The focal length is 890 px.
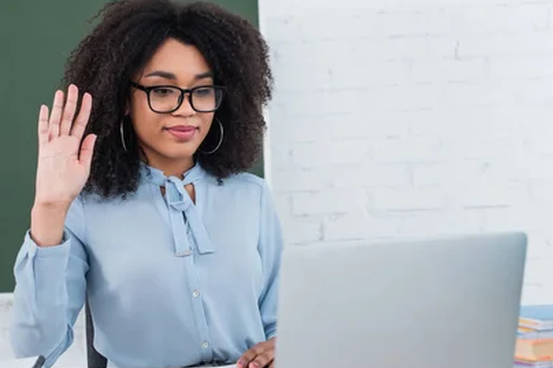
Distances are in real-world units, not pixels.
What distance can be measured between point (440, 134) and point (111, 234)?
139cm

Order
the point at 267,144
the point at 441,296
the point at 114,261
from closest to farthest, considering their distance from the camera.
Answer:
the point at 441,296 → the point at 114,261 → the point at 267,144

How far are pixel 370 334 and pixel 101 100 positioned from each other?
3.25ft

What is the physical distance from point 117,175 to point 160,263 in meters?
0.19

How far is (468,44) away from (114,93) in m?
1.39

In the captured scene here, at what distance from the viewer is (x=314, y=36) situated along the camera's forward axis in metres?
2.77

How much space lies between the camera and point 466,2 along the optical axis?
108 inches

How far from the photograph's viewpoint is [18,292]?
1445 millimetres

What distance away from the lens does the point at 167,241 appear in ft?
5.54

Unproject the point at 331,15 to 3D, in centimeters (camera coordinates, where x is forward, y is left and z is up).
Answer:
(277, -17, 53)

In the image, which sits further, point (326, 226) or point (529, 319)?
point (326, 226)

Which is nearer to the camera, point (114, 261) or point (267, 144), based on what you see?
point (114, 261)

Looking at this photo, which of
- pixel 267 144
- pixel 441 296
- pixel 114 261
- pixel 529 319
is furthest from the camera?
pixel 267 144

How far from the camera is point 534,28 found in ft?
9.00

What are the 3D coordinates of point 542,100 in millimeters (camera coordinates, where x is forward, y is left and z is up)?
(2758, -828, 260)

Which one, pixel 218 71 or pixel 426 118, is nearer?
pixel 218 71

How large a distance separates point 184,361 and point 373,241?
0.86 meters

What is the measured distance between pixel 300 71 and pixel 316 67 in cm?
5

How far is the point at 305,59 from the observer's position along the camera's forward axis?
277cm

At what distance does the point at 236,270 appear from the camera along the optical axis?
5.68ft

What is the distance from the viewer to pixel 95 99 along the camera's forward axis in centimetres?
176

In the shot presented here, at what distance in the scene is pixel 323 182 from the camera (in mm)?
2784

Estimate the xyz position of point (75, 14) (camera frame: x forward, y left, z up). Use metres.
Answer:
(2.64, 0.60, 0.51)
